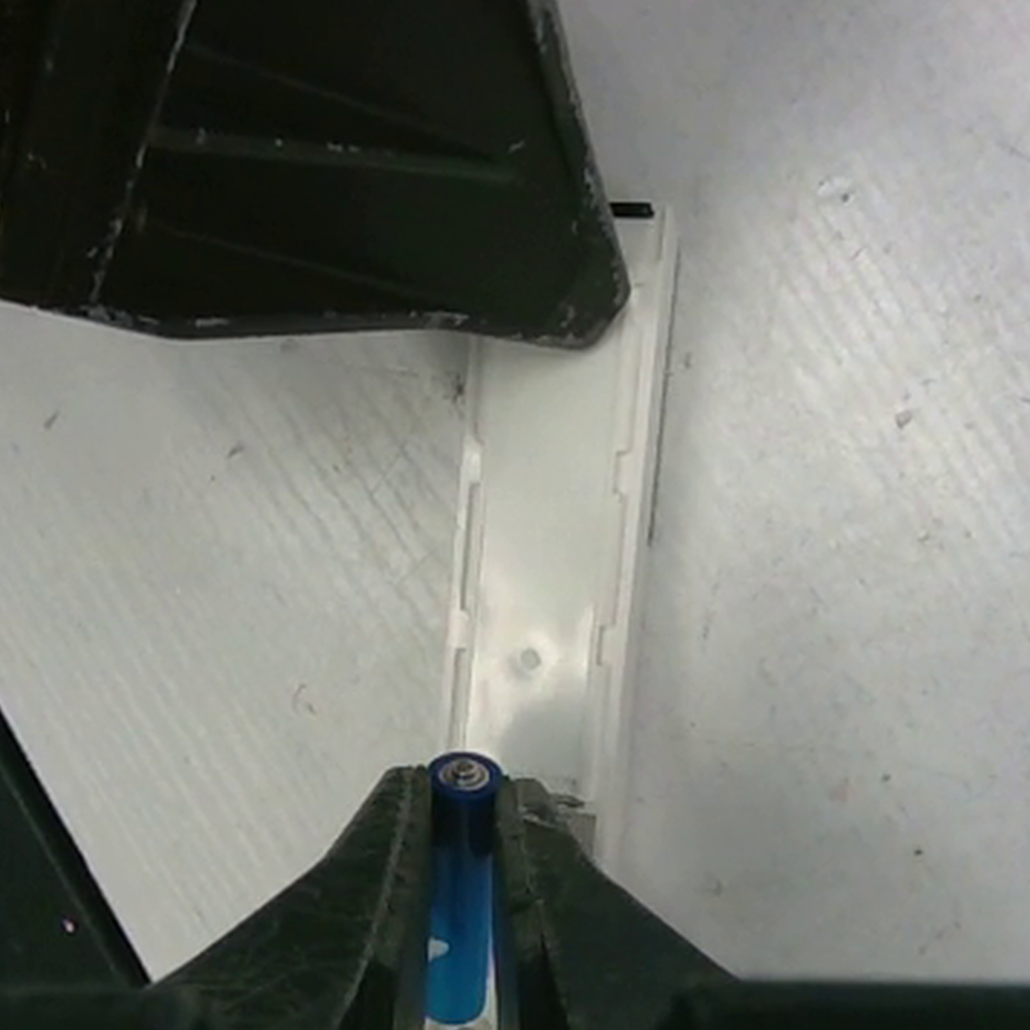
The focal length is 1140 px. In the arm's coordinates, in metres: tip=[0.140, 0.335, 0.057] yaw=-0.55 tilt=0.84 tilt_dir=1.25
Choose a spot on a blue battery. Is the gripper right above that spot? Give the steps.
Blue battery: at (467, 782)
Spot straight below the gripper: (542, 752)
Gap right in the picture ≈ 0.002 m
Gap up in the picture ≈ 0.004 m
Picture right, in the arm's axes = (cos(yaw), sin(yaw)) = (cos(-0.55), sin(-0.55)) = (0.853, -0.523)
Picture up, in the arm's axes = (-sin(yaw), cos(yaw)) = (0.523, 0.853)
Move = gap right × picture right + gap up × picture up = 0.002 × (0.853, -0.523) + 0.004 × (0.523, 0.853) = (0.004, 0.002) m
Goal = tip + move = (0.140, 0.335) + (0.004, 0.002) = (0.144, 0.337) m
Distance to move = √(0.004² + 0.002²) = 0.004 m
Lined up (within 0.02 m)? 0.004 < 0.02, so yes
